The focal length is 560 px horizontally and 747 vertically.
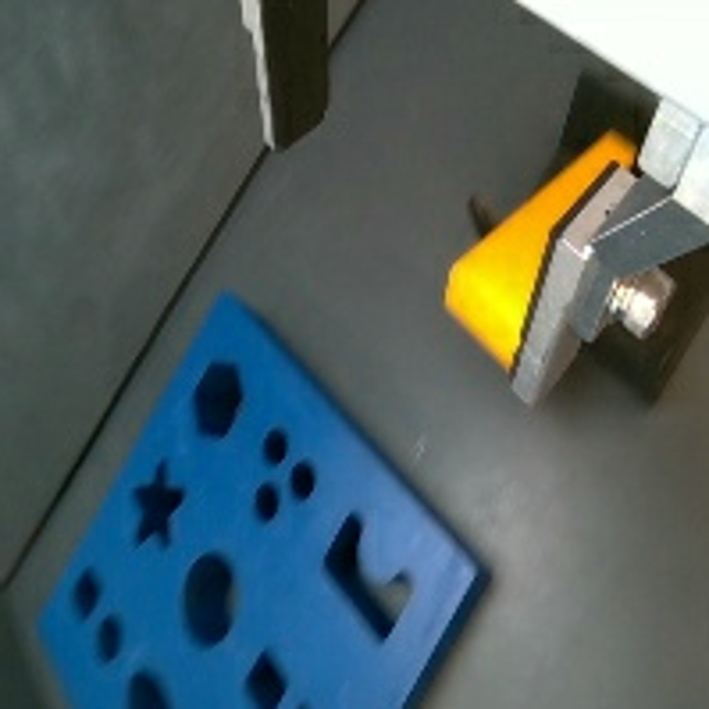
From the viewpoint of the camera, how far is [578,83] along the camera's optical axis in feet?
1.127

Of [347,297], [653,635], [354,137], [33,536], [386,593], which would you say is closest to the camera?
[653,635]

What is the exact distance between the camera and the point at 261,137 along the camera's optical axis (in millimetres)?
469

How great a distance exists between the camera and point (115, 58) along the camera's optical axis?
0.431m

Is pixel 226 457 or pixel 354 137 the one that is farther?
pixel 354 137

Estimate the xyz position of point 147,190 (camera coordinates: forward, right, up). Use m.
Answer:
(0.456, -0.168, 0.100)

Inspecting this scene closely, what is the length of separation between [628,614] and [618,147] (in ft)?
0.669

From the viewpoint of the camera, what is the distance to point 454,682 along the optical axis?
13.13 inches

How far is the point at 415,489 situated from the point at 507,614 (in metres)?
0.078

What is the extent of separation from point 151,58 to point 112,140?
0.058 meters

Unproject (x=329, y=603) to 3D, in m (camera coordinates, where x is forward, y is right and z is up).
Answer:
(0.322, -0.014, -0.107)

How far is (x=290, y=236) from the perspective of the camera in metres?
0.451

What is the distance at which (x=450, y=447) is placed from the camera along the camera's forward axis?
1.195ft

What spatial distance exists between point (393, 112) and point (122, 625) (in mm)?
341

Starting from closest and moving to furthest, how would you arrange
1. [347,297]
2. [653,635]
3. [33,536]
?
[653,635] < [347,297] < [33,536]

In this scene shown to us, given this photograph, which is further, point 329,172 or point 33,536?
point 33,536

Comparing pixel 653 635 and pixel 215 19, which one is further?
pixel 215 19

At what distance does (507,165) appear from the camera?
38.9 cm

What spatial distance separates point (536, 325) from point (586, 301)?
0.013 meters

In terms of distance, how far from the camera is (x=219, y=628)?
380 millimetres

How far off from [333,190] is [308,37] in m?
0.297

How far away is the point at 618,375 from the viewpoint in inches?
12.83

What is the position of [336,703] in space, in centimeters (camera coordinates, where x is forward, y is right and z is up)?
(30.9, -1.0, -14.5)
